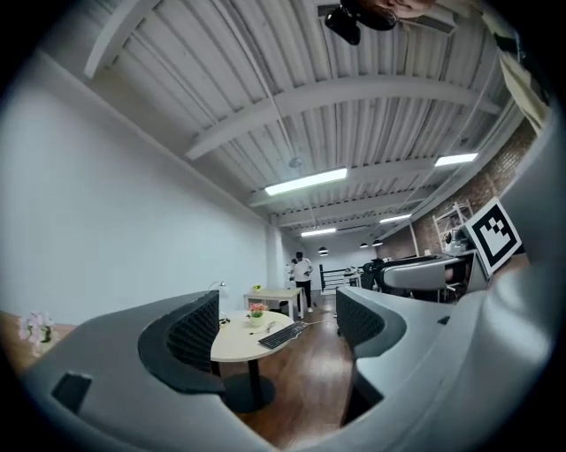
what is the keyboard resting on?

the light-topped table

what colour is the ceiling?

the ceiling is white.

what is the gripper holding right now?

nothing, it's empty

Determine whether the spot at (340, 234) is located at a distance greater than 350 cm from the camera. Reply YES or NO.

YES

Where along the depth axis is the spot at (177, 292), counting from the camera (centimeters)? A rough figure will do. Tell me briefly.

Maybe 122 cm.

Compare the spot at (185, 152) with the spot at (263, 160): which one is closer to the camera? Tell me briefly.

The spot at (185, 152), it seems.

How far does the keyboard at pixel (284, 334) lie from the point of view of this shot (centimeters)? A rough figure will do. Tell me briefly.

Close to 77 cm.

